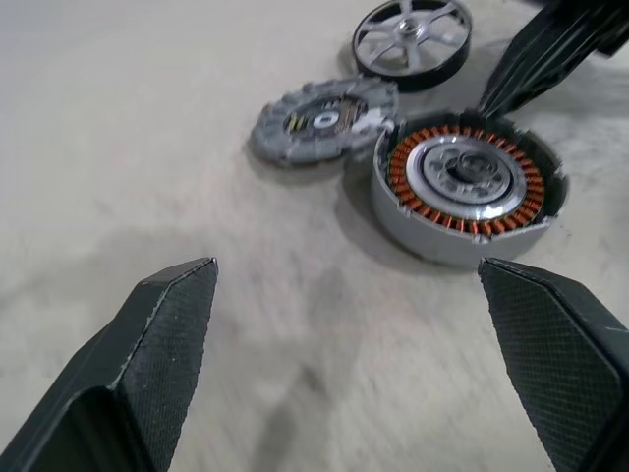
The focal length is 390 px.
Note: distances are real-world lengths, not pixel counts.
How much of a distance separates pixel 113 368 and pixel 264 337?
11.7 cm

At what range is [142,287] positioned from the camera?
7.6 centimetres

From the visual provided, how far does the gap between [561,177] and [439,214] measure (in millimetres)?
66

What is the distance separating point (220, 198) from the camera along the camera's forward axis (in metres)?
0.222

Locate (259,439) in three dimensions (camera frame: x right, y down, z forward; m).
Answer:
(-0.021, 0.078, 0.149)

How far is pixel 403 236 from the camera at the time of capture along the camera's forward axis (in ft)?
0.622

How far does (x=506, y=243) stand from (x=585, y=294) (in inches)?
4.05

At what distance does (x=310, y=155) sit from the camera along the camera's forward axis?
20.9 centimetres

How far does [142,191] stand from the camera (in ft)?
0.744

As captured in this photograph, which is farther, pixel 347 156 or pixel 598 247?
pixel 347 156

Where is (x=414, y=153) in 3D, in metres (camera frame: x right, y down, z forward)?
(0.053, -0.044, 0.206)

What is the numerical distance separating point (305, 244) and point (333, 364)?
6.4 cm

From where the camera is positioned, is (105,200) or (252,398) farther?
(105,200)

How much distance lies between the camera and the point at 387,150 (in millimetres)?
213

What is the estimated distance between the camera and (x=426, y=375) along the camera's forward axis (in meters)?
0.162

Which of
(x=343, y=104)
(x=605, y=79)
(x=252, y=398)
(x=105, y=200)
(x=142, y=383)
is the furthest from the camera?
(x=605, y=79)

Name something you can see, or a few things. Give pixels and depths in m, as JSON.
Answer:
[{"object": "black-rimmed spoked rotor", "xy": [412, 38], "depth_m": 0.269}]

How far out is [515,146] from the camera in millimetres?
215
